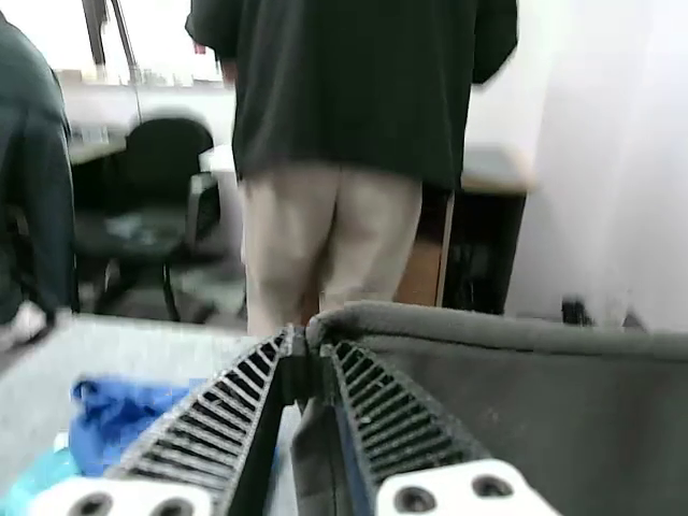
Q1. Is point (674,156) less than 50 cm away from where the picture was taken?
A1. no

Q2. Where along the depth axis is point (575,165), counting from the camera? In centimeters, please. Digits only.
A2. 134.2

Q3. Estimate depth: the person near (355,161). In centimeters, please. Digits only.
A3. 72.0

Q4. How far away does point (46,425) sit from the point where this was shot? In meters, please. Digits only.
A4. 0.589

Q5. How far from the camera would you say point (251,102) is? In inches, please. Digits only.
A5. 27.8

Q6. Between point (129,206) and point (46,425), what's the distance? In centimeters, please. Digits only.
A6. 136.8

